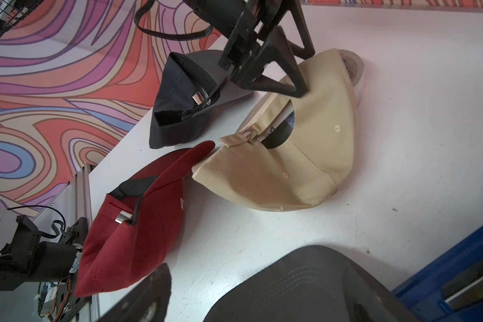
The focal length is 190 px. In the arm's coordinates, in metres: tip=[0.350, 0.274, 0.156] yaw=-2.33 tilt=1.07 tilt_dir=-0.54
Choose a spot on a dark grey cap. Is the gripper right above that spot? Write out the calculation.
Dark grey cap: pixel (289, 283)
Where the gripper would land: (305, 284)
Error right in the picture ≈ -0.016 m
Error up in the picture ≈ 0.001 m
Picture right, in the arm's axes = (cos(yaw), sin(yaw)) = (cos(-2.33), sin(-2.33)) = (-0.688, -0.725)
Picture up, in the arm's axes = (-sin(yaw), cos(yaw)) = (0.725, -0.688)
Move = error right × picture right + error up × picture up = -0.016 × (-0.688, -0.725) + 0.001 × (0.725, -0.688) = (0.012, 0.011) m
Target = tip + move = (0.350, 0.274) + (0.012, 0.011) = (0.362, 0.285) m
Length of the move = √(0.012² + 0.011²) = 0.016 m
Lined up (within 0.02 m)? 0.016 < 0.02, so yes
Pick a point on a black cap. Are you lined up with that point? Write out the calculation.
Black cap: pixel (179, 115)
Where the gripper would land: (305, 284)
Error right in the picture ≈ -0.200 m
Error up in the picture ≈ 0.266 m
Picture right, in the arm's axes = (cos(yaw), sin(yaw)) = (cos(-2.33), sin(-2.33)) = (-0.688, -0.725)
Picture up, in the arm's axes = (-sin(yaw), cos(yaw)) = (0.725, -0.688)
Move = error right × picture right + error up × picture up = -0.200 × (-0.688, -0.725) + 0.266 × (0.725, -0.688) = (0.330, -0.038) m
Target = tip + move = (0.350, 0.274) + (0.330, -0.038) = (0.680, 0.236) m
Length of the move = √(0.330² + (-0.038)²) = 0.332 m
Lined up (within 0.02 m)? 0.332 ≥ 0.02, so no
